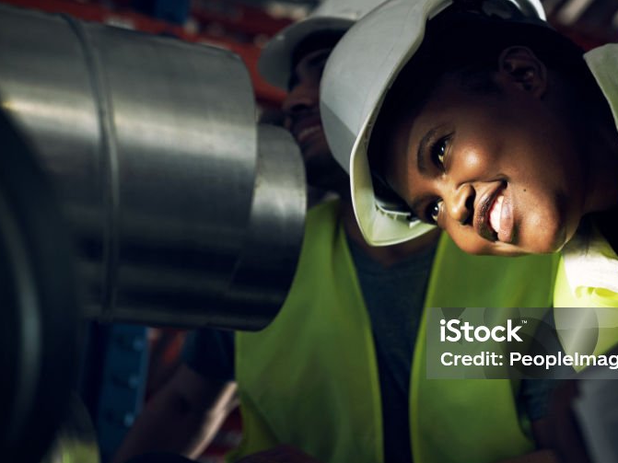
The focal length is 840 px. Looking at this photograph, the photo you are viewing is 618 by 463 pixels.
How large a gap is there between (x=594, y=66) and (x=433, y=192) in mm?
190

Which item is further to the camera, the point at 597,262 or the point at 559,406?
the point at 597,262

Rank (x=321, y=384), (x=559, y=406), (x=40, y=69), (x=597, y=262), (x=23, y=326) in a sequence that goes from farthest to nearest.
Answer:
(x=321, y=384) → (x=597, y=262) → (x=40, y=69) → (x=559, y=406) → (x=23, y=326)

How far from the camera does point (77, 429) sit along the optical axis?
18.7 inches

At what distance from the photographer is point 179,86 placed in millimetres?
520

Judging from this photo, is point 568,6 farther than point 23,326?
Yes

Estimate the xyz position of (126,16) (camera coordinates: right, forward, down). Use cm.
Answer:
(-33, 155, -39)

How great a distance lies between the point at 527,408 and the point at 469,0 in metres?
0.46

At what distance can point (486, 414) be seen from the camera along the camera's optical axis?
94cm

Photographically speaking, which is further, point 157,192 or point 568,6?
point 568,6

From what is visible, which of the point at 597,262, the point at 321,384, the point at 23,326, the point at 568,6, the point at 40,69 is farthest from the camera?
the point at 568,6

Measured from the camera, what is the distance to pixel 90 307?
53cm

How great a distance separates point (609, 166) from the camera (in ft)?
2.59

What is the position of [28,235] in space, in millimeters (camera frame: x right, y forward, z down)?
(-106, 319, 1)

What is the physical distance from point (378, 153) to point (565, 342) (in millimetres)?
276

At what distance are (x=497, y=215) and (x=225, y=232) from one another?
0.33m

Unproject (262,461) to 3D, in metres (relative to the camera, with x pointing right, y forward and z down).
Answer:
(-0.04, 0.79, 0.22)

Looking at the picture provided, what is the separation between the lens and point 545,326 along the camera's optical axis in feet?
3.10

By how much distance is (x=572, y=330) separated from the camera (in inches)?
32.6

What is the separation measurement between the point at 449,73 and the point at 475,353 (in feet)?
1.09

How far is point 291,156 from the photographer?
23.3 inches

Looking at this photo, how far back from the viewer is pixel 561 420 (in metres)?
0.40

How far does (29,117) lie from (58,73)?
0.03m
